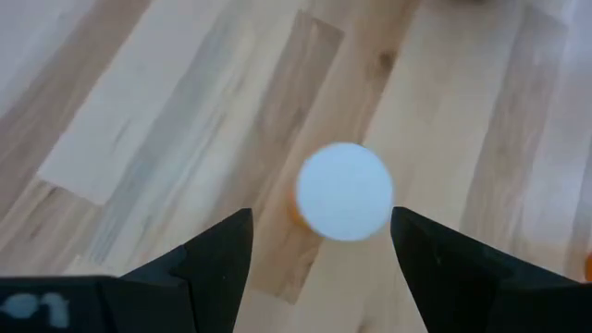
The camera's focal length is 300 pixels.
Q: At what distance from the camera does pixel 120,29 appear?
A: approximately 19.3 cm
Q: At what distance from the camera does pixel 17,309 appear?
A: approximately 3.5 cm
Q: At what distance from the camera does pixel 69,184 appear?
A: approximately 17.2 cm
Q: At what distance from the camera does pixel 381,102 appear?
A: approximately 21.5 cm
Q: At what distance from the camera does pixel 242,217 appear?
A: approximately 9.7 cm
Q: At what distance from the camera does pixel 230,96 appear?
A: approximately 19.7 cm
